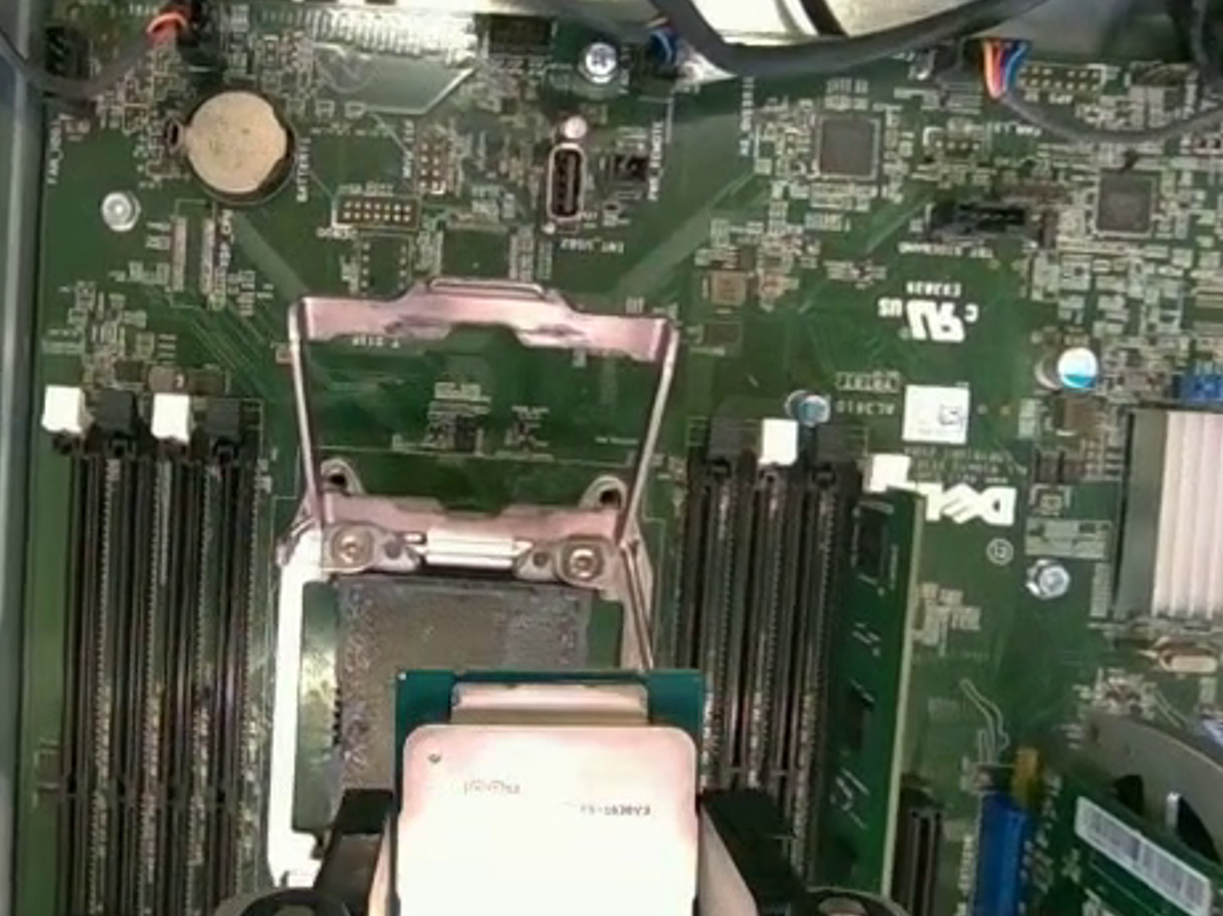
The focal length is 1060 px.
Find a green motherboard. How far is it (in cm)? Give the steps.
Pixel: (876, 261)
Opposite edges: (34, 469), (1127, 480)
Span in the image = √((1127 - 34)² + (480 - 469)²) = 1093 px
True span ≈ 22.5 cm
Distance = focal length × true span / span in the image = 1060 × 22.5 / 1093 = 21.8 cm
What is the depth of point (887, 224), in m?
0.214
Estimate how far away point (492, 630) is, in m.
0.214
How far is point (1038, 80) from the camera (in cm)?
21.3
